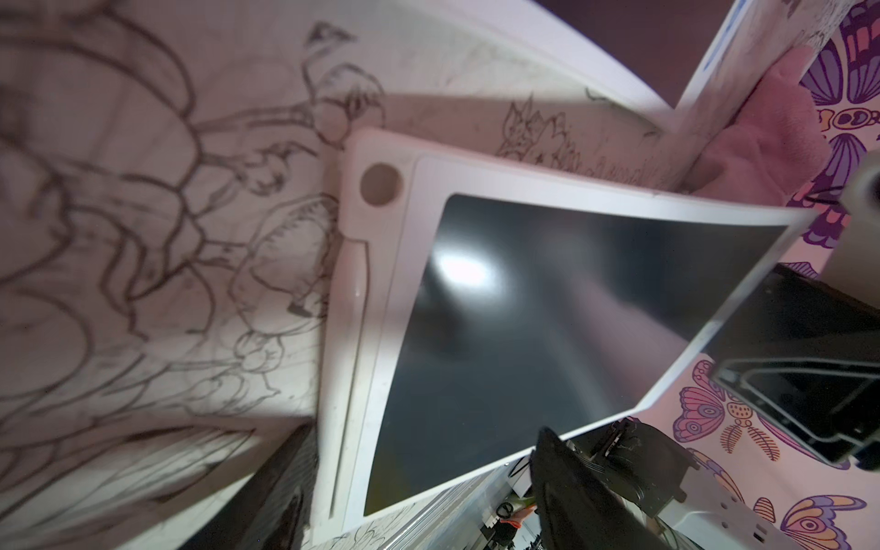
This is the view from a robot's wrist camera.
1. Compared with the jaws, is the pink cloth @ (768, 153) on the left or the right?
Right.
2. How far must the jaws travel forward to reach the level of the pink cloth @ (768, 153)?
About 18.0 centimeters.
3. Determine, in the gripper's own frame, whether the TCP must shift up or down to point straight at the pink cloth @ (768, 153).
Up.
